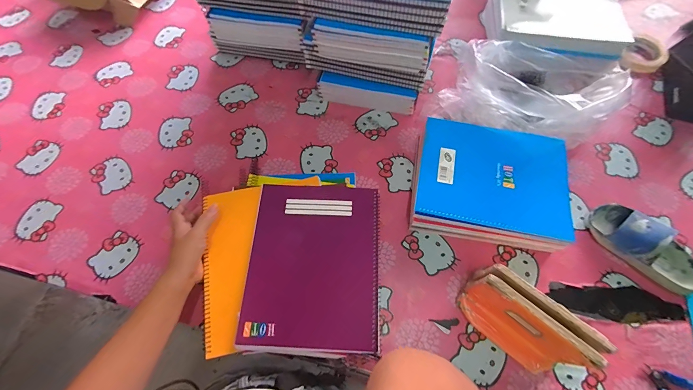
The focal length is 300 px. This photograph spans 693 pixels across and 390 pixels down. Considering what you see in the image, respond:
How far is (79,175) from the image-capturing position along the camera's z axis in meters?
0.598

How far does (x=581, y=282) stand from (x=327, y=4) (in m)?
0.635

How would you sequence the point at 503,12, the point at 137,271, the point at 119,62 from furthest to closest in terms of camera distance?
the point at 119,62
the point at 503,12
the point at 137,271

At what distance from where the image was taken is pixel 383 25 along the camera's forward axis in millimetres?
510

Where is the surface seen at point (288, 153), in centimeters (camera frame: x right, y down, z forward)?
(-12.1, -8.6, 61.7)

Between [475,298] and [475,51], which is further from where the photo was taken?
[475,51]

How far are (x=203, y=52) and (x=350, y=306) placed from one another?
702mm

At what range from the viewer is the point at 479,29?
2.562ft

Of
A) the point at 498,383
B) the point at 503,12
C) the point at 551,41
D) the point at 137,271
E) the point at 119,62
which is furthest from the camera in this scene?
the point at 119,62

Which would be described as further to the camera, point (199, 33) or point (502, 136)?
point (199, 33)

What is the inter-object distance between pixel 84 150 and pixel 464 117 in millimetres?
792

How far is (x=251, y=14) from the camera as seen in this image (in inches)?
24.95

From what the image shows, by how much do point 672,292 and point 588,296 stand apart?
0.136 m

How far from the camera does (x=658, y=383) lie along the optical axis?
43.5 cm

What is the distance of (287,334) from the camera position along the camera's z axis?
0.422 metres

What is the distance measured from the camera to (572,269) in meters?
0.510

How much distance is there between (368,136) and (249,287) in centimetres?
37.5

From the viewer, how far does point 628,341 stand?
463mm

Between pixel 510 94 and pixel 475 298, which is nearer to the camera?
pixel 475 298

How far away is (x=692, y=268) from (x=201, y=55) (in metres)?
1.074

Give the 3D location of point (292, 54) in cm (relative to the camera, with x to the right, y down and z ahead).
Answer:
(-12.9, -33.3, 70.2)

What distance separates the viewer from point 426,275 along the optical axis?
51.0 cm

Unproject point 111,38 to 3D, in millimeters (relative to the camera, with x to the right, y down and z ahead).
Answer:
(-607, -403, 765)
